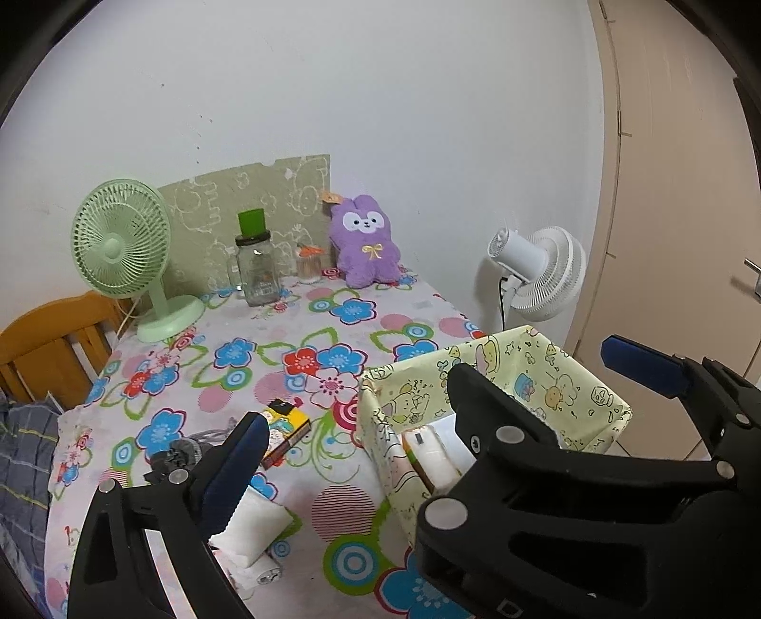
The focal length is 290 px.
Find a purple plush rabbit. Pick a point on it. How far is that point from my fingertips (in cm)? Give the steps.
Where the fingertips would meet: at (383, 409), depth ≈ 13.1 cm
Purple plush rabbit: at (366, 243), depth ≈ 58.5 cm
Ahead = object depth - fingertip depth = 58.5 - 13.1 = 45.4 cm
Right of the fingertips ≈ -3.5 cm
Down from the fingertips ≈ -22.0 cm
Straight-line distance = sqrt(ahead^2 + right^2 + down^2) = sqrt(45.4^2 + (-3.5)^2 + (-22.0)^2) = 50.6 cm
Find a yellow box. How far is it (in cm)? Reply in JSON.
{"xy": [285, 429], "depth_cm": 27.4}
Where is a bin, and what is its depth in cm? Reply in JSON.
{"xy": [561, 372], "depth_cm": 24.6}
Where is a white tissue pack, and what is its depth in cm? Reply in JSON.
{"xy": [252, 524], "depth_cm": 18.4}
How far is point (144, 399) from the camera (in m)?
0.32
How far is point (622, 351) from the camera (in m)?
0.12
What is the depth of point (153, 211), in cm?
33.0
